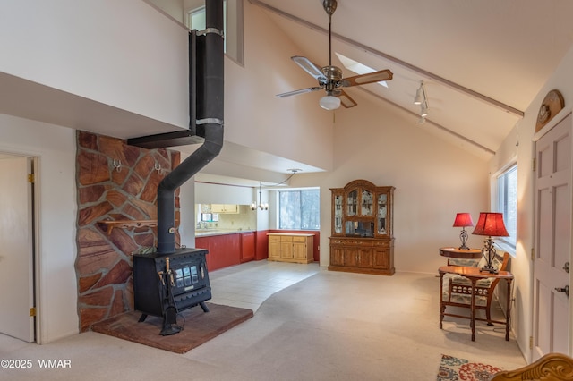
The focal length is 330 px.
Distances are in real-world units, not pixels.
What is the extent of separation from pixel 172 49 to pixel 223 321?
3.11 m

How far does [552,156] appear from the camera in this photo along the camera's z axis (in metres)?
2.34

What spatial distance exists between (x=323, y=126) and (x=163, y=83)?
15.4ft

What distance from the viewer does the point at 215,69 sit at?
3.58 meters

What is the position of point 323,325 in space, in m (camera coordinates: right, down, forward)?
(0.45, 1.63, 3.98)

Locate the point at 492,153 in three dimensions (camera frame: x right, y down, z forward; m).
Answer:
(3.50, -0.63, 5.62)

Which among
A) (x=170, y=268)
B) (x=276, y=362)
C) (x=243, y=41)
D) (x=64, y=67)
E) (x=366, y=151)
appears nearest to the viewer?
(x=64, y=67)

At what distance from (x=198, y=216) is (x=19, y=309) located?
18.5 feet

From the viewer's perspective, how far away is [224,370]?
114 inches

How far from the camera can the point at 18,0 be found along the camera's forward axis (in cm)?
216

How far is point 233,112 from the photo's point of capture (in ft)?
14.3

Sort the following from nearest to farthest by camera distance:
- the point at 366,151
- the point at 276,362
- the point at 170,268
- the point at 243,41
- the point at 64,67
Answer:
the point at 64,67 → the point at 276,362 → the point at 170,268 → the point at 243,41 → the point at 366,151

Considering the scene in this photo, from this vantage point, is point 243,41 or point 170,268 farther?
point 243,41

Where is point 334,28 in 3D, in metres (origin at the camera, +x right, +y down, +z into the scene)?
(0.57, -1.93, 3.93)

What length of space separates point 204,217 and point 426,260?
5.80m

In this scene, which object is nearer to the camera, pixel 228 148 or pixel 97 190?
pixel 97 190

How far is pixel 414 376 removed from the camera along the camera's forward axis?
9.20 feet

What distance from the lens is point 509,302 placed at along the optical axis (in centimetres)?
357

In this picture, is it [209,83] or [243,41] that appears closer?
[209,83]

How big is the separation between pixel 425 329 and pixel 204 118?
3.47 meters

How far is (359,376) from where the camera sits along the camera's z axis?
9.19ft

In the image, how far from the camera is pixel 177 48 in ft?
11.3

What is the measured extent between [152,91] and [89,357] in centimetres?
261
